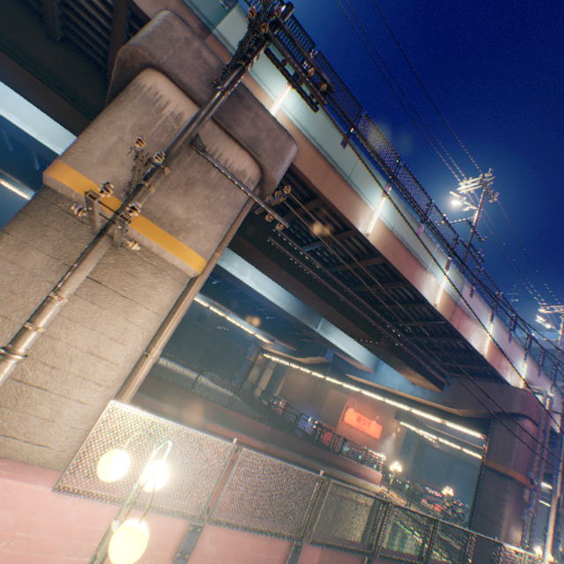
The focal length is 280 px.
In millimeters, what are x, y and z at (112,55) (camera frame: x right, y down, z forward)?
(-4761, -6368, 7914)

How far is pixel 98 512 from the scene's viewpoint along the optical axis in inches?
154

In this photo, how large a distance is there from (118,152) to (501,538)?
21.9 m

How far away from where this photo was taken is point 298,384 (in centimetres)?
3897

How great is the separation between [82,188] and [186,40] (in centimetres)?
403

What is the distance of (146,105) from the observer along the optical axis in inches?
228

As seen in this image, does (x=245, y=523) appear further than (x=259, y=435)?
No

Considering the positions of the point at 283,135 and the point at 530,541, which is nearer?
the point at 283,135

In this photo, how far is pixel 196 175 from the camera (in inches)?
247

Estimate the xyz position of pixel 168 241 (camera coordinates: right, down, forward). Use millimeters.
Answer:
(-2372, -840, 5906)

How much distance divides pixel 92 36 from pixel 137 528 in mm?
11389

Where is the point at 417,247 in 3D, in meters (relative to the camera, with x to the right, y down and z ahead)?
(5.67, -1.46, 11.82)

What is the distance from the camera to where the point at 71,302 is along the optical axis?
5.05 metres

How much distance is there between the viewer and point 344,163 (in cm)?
973

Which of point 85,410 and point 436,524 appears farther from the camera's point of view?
point 436,524

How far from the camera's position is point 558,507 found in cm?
2191

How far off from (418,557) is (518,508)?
464 inches

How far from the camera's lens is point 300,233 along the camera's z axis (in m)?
12.4

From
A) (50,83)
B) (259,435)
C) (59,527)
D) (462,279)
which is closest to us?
(59,527)

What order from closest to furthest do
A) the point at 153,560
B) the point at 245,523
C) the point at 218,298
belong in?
the point at 153,560 < the point at 245,523 < the point at 218,298

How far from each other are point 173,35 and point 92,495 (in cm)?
843

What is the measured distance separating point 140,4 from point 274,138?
13.6ft

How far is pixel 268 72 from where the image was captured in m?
8.23
